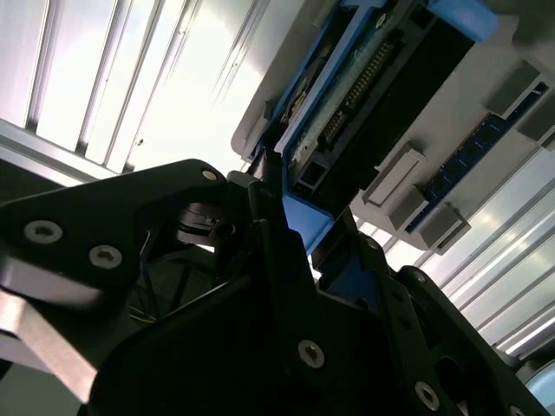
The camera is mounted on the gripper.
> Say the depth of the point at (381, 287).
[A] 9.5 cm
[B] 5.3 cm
A
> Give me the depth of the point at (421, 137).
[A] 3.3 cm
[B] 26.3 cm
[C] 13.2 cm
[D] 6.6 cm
B
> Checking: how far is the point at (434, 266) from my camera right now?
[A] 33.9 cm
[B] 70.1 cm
A
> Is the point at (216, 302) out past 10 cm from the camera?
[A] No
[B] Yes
A
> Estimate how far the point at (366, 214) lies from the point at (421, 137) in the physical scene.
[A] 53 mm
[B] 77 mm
B
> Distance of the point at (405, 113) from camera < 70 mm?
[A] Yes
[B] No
B
